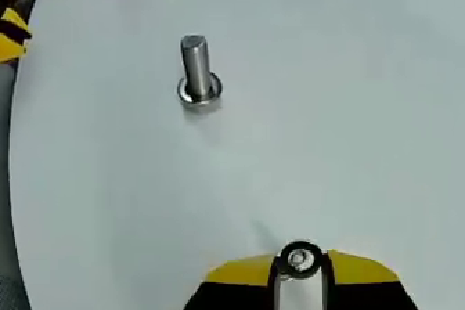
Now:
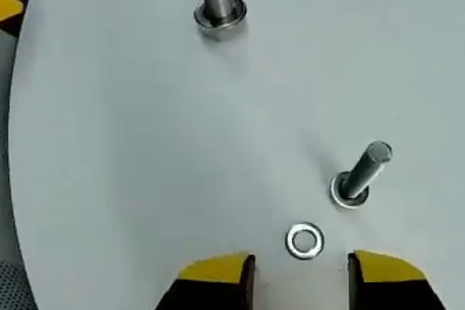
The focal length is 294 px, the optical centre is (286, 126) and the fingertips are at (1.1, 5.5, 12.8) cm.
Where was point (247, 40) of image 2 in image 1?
[222, 115]
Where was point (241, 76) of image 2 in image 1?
[216, 149]
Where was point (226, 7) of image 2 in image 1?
[205, 87]
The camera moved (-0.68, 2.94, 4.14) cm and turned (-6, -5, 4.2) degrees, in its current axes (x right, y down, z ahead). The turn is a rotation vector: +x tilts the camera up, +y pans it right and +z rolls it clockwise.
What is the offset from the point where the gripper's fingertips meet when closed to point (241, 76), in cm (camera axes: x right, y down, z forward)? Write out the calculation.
In image 1: (216, 149)
Lens distortion: small
With the camera's turn undone = (216, 149) rotated by (6, 5, -4.2) degrees = (244, 122)
Disparity in y = 122 - 76 = 46 px
Pixels from centre = 122 - 126 = -4 px
Depth = (focal length × move down - pixels from centre × move ahead) / disparity = (294 × 2.94 - (-4) × 4.14) / 46 = (864.36 - (-16.56)) / 46 = 880.92 / 46 = 19.2 cm
Right of the camera = (x - centre x) × depth / focal length = (241 - 286) × 19.2 / 294 = -2.9 cm
Down from the camera = (y - centre y) × depth / focal length = (76 - 126) × 19.2 / 294 = -3.3 cm
From the fingertips = (right, down, depth) - fingertips = (-2.9, -3.3, 19.2) - (1.1, 5.5, 12.8) = (-4.0, -8.8, 6.4) cm
Between the fingers? no
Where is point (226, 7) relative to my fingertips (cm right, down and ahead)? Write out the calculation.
In image 1: (205, 87)
Lens distortion: too large to triangulate
Depth by eye ≈ 18.2 cm
Right of the camera ≈ -4.1 cm
Down from the camera ≈ -8.0 cm
From the fingertips = (right, down, depth) - fingertips = (-4.1, -8.0, 18.2) - (1.1, 5.5, 12.8) = (-5.2, -13.5, 5.4) cm
Between the fingers? no
